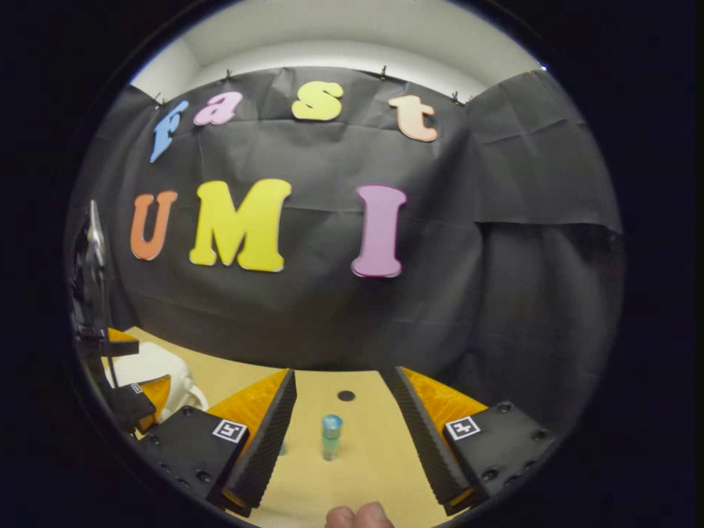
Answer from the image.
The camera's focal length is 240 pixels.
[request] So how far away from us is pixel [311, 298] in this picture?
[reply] About 792 mm.
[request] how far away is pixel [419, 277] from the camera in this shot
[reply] About 851 mm.
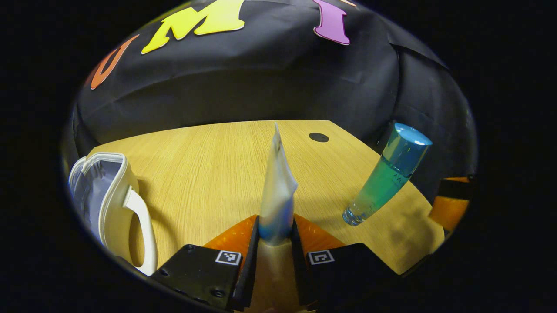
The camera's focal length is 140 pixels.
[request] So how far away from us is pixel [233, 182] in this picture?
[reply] About 186 mm.
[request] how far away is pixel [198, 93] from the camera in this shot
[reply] About 285 mm.
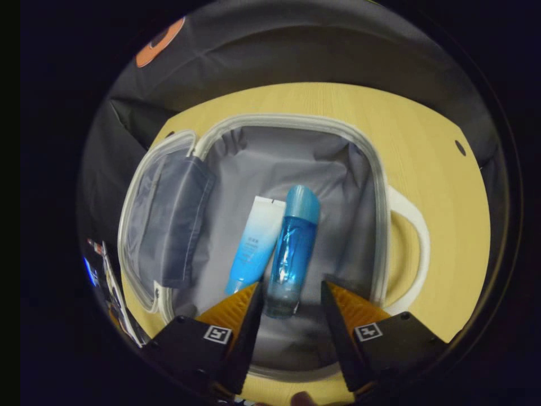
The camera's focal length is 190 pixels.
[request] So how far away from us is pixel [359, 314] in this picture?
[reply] About 77 mm.
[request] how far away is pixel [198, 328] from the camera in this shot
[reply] About 64 mm.
